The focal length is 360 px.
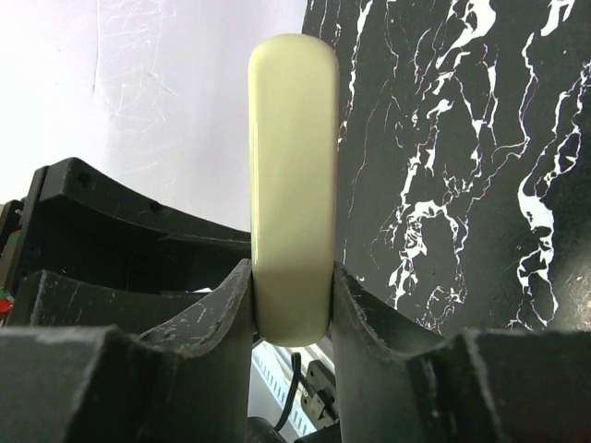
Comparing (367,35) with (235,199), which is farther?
(235,199)

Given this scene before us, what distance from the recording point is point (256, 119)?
0.111 m

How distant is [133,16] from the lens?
14.99 inches

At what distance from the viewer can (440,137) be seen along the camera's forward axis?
27.3 cm

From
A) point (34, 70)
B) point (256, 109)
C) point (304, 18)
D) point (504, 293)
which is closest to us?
point (256, 109)

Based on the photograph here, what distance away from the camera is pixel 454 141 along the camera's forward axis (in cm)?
26.3

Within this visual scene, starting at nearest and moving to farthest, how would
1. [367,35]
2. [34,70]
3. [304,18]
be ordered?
[367,35], [34,70], [304,18]

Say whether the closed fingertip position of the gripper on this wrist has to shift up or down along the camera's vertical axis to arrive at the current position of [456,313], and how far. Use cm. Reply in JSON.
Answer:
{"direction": "down", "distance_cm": 4.5}

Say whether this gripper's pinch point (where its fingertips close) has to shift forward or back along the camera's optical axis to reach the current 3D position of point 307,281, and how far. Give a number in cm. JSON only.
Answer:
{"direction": "back", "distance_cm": 2.7}

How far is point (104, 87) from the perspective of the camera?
0.394 meters

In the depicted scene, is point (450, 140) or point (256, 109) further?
point (450, 140)

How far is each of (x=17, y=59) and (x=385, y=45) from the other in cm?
35.4

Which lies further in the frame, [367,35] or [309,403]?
[309,403]

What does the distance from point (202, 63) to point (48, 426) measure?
0.463 metres

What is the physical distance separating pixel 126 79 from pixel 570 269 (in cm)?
44.1

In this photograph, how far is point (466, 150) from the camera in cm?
25.5

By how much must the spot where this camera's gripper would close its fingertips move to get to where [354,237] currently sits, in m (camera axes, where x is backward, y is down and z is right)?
(-0.209, -0.007, 0.056)

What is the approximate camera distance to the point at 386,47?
0.318 meters

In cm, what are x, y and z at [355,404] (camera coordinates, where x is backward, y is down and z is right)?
(-9.0, 4.5, 1.4)

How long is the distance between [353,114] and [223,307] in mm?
300

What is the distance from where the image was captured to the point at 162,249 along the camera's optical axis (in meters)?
0.164

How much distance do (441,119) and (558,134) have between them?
0.082m

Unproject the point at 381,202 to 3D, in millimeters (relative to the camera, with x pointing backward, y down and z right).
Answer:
(-326, -21, 74)

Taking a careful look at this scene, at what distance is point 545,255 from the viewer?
21.3cm

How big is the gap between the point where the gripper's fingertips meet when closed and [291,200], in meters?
0.043

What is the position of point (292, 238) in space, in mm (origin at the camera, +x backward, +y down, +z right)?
(-118, 4, -2)

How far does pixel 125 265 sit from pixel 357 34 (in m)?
0.306
